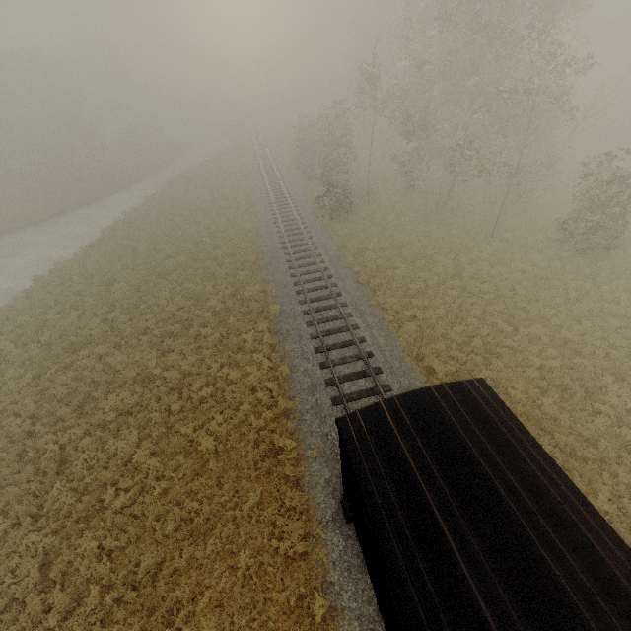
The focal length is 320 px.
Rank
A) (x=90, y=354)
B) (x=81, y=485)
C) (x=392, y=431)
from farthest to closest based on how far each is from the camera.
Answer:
1. (x=90, y=354)
2. (x=81, y=485)
3. (x=392, y=431)

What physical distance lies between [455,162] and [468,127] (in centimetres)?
296

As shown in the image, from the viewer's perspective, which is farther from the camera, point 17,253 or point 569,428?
point 17,253

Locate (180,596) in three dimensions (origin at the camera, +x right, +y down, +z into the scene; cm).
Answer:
(-368, 770, 862)

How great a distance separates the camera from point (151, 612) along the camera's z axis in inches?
339

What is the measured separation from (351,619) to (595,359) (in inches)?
544

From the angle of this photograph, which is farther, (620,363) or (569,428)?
(620,363)

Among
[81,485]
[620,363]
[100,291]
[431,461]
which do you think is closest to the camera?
[431,461]

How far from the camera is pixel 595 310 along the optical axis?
15.9 metres

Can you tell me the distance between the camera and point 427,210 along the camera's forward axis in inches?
1056

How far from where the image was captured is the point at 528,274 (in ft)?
60.2

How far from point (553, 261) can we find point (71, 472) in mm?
26114

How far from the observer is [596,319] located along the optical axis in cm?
1536

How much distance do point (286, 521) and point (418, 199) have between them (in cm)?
2800

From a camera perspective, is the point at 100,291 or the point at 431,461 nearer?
the point at 431,461

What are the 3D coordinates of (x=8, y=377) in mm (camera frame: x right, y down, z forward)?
(-15408, 3091, 15828)

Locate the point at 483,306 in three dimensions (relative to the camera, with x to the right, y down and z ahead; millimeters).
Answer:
(8700, -485, 16328)

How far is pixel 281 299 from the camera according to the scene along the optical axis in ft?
61.0

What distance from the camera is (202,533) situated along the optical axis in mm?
10062
